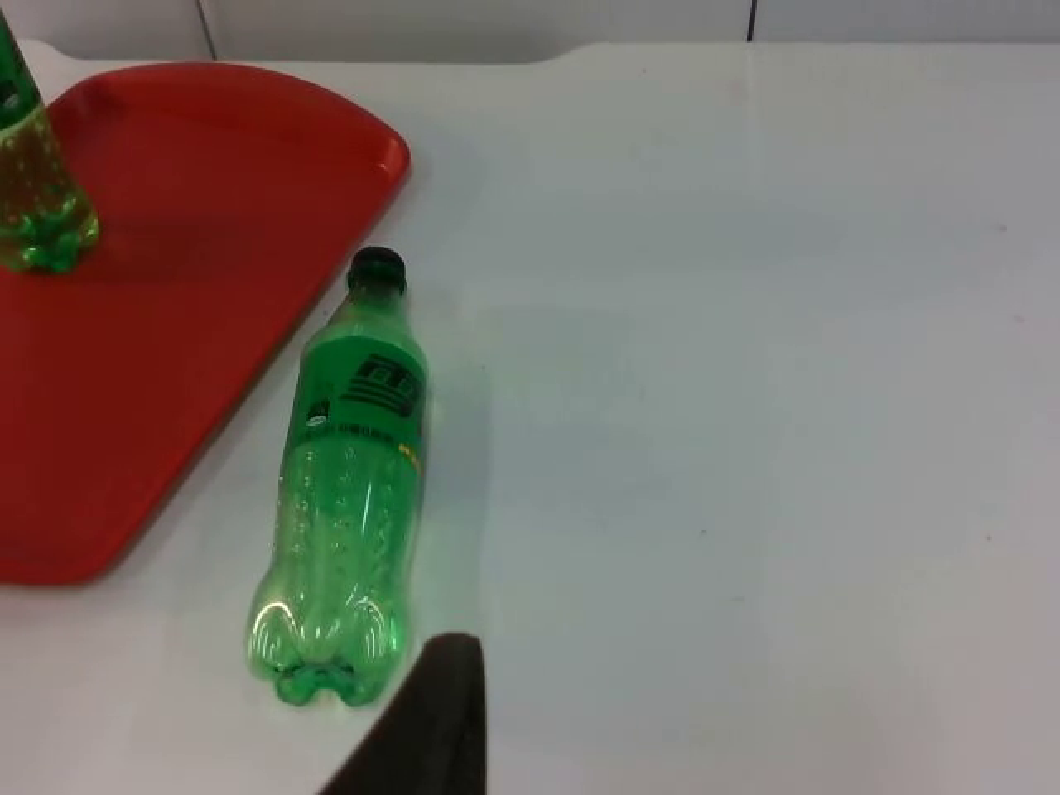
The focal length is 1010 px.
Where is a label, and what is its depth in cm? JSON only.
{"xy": [361, 388], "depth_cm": 44.9}
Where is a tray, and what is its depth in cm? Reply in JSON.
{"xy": [237, 181], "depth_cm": 64.2}
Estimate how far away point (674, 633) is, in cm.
42.9
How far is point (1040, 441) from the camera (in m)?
0.49
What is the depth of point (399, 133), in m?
0.67
